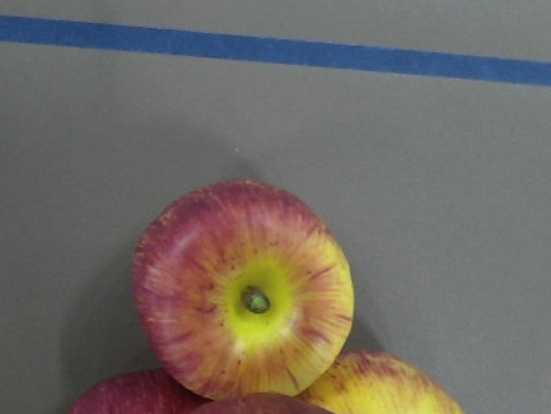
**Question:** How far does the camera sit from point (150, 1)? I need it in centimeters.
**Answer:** 21.2

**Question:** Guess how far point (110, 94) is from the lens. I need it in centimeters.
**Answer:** 21.0

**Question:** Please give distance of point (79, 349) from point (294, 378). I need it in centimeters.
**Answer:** 8.7

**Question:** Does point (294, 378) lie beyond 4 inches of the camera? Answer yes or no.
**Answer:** yes

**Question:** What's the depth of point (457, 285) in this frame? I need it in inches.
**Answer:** 9.4

